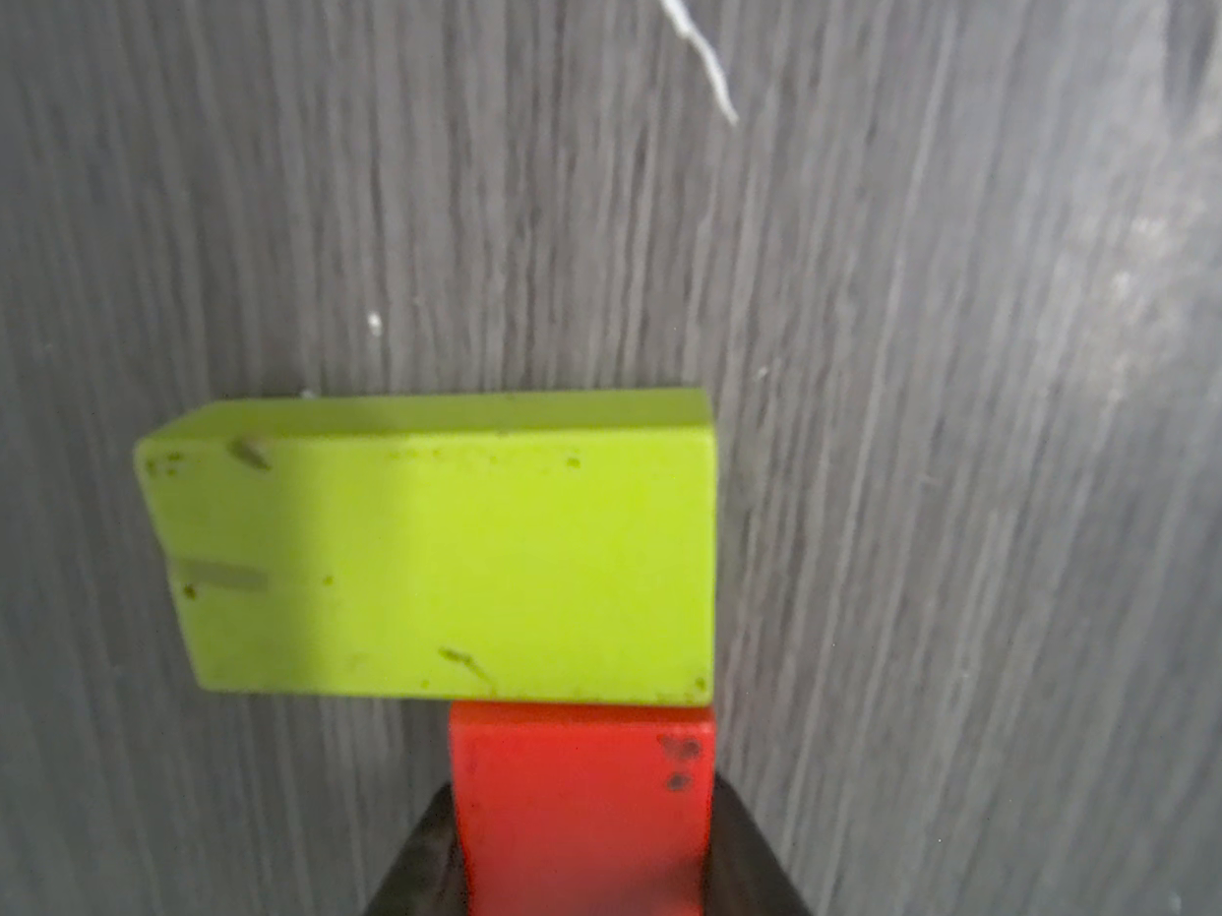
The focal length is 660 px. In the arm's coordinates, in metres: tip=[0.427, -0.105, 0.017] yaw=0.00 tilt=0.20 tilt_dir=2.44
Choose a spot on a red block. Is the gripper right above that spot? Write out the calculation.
Red block: at (584, 854)
Where the gripper would land: (573, 824)
Gap right in the picture ≈ 0.003 m
Gap up in the picture ≈ 0.011 m (measured parallel to the ground, though from here the point appears below the landing spot)
Picture right, in the arm's axes = (cos(yaw), sin(yaw)) = (cos(0.00), sin(0.00)) = (1.000, 0.000)
Picture up, in the arm's axes = (-sin(yaw), cos(yaw)) = (0.000, 1.000)
Move = gap right × picture right + gap up × picture up = 0.003 × (1.000, 0.000) + 0.011 × (0.000, 1.000) = (0.003, 0.011) m
Target = tip + move = (0.427, -0.105) + (0.003, 0.011) = (0.430, -0.094) m
Length of the move = √(0.003² + 0.011²) = 0.011 m
Lined up (within 0.02 m)? 0.011 < 0.02, so yes
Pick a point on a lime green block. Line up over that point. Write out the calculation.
Lime green block: at (430, 546)
Where the gripper would land: (573, 824)
Gap right in the picture ≈ -0.013 m
Gap up in the picture ≈ 0.049 m
Picture right, in the arm's axes = (cos(yaw), sin(yaw)) = (cos(0.00), sin(0.00)) = (1.000, 0.000)
Picture up, in the arm's axes = (-sin(yaw), cos(yaw)) = (0.000, 1.000)
Move = gap right × picture right + gap up × picture up = -0.013 × (1.000, 0.000) + 0.049 × (0.000, 1.000) = (-0.013, 0.049) m
Target = tip + move = (0.427, -0.105) + (-0.013, 0.049) = (0.414, -0.056) m
Length of the move = √((-0.013)² + 0.049²) = 0.051 m
Lined up to begin with (within 0.02 m)? 0.051 ≥ 0.02, so no
